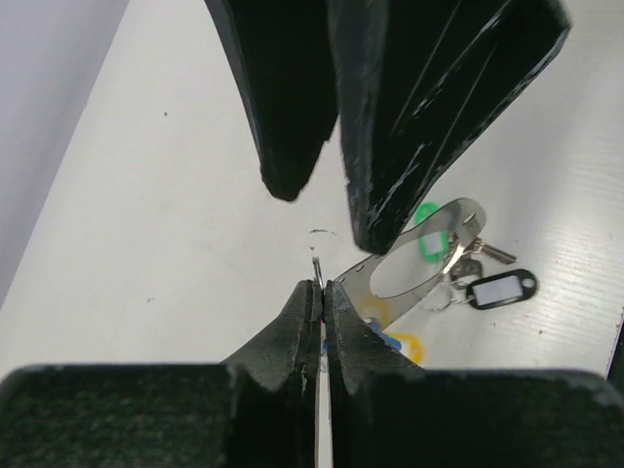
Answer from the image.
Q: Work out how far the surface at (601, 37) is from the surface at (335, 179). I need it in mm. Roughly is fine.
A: About 229 millimetres.
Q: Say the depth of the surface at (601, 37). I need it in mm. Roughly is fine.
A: About 298 millimetres.
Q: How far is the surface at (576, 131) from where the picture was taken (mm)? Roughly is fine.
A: About 293 millimetres.
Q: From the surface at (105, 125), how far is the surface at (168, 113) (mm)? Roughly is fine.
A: About 125 millimetres.
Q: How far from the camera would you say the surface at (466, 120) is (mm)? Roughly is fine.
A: About 120 millimetres.
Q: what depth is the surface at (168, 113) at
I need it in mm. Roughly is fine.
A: About 528 millimetres.
